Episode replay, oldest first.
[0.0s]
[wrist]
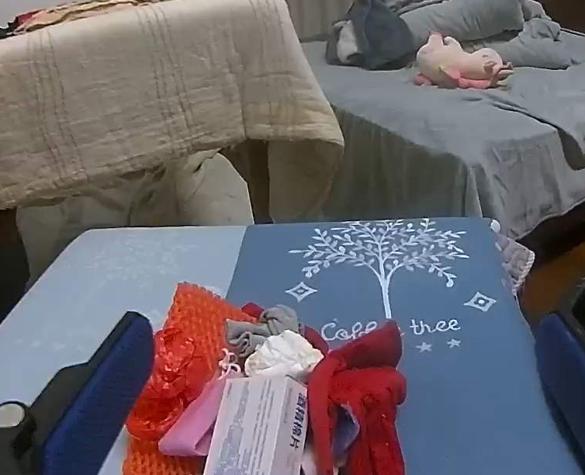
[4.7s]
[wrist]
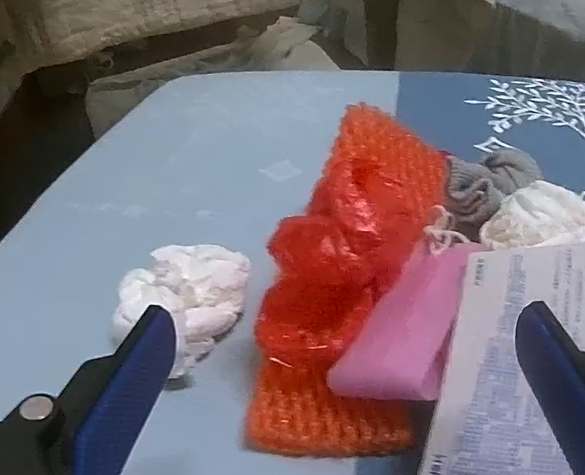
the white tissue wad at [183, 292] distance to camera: 22 cm.
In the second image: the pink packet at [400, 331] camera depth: 17 cm.
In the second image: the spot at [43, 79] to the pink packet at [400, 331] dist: 217 cm.
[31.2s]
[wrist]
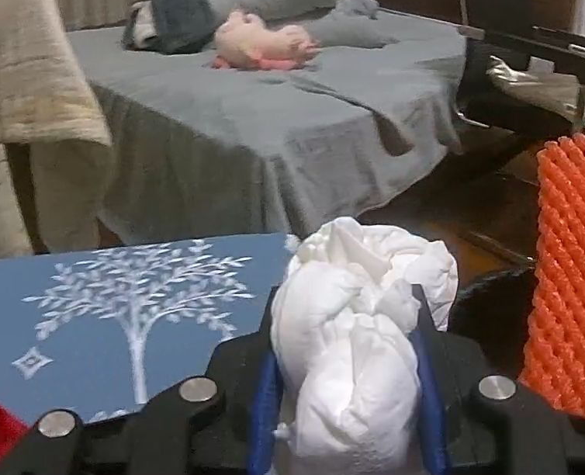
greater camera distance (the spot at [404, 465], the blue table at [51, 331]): The blue table at [51, 331].
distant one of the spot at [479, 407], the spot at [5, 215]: The spot at [5, 215].
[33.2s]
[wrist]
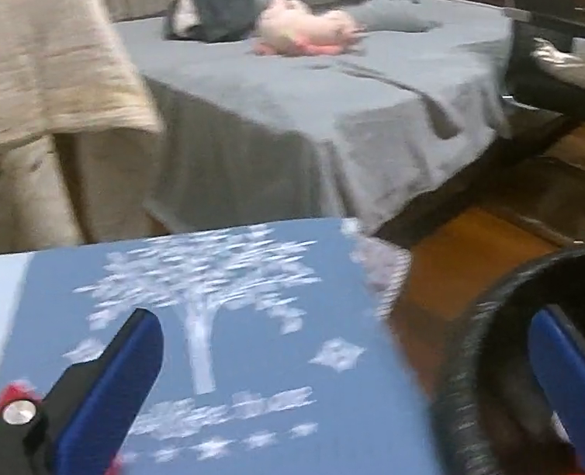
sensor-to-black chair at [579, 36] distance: 92 cm.
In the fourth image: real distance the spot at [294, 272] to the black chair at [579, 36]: 99 cm.
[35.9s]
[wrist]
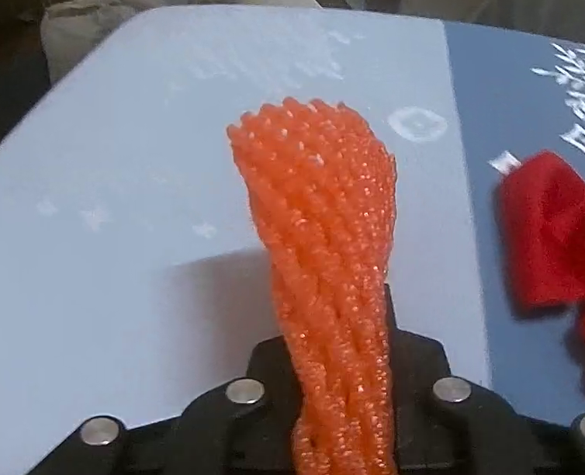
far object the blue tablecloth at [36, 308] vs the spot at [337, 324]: The blue tablecloth at [36, 308].
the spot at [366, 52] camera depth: 31 cm.
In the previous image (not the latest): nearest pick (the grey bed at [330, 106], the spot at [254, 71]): The grey bed at [330, 106].
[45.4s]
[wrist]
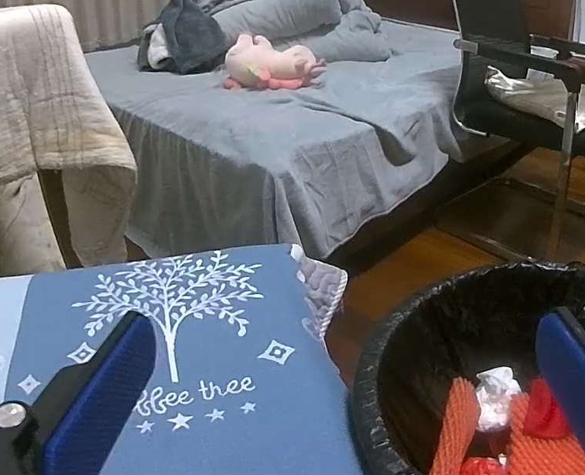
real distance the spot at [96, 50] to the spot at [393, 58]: 180 cm.
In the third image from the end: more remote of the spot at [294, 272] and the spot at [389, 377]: The spot at [294, 272].
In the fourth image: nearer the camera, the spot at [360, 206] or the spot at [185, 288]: The spot at [185, 288].
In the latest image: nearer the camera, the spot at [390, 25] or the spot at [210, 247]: The spot at [210, 247].
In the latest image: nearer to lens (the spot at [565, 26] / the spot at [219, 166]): The spot at [219, 166].
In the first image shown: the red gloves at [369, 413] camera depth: 31 cm.
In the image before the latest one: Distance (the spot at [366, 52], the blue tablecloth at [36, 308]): 26 cm.
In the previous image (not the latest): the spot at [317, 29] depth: 33 cm.
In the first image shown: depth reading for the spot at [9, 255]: 163 cm.
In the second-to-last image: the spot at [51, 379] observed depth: 16 cm.
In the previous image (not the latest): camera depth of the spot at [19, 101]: 121 cm.
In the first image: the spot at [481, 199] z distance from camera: 97 cm.
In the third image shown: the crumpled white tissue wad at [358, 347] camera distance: 9 cm.
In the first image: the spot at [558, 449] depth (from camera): 29 cm.
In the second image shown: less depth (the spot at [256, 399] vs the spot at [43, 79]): The spot at [256, 399].
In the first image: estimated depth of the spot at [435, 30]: 164 cm.
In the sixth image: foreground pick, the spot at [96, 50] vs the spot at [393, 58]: The spot at [393, 58].
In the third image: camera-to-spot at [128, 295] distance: 40 cm.
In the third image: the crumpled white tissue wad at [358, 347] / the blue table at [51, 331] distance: 35 cm.
